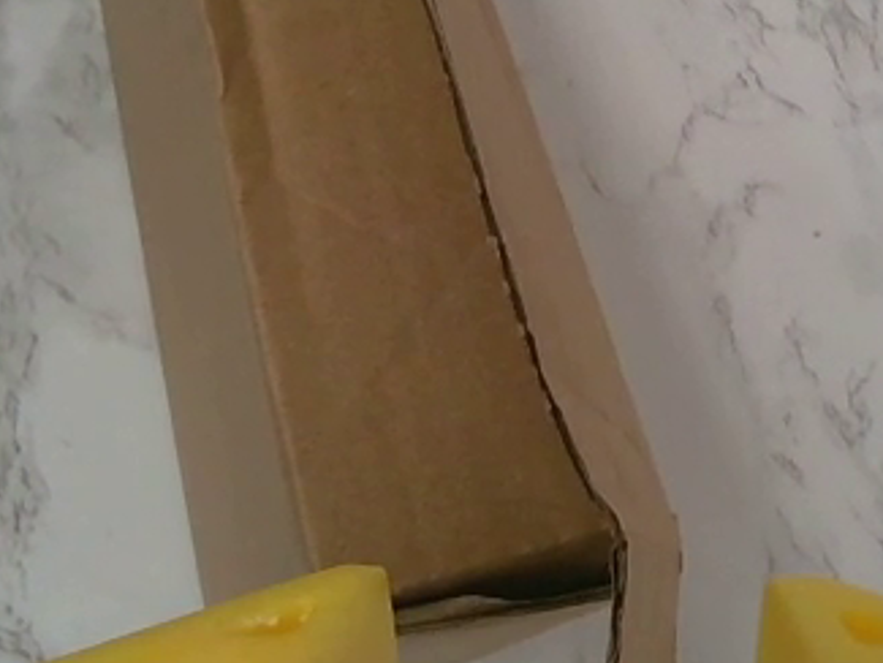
### What direction, left or right, puts the gripper in line with the box at <400, 400>?
That's left.

### Let me know the depth of the box at <400, 400>. Use m.
I'd estimate 0.154 meters.

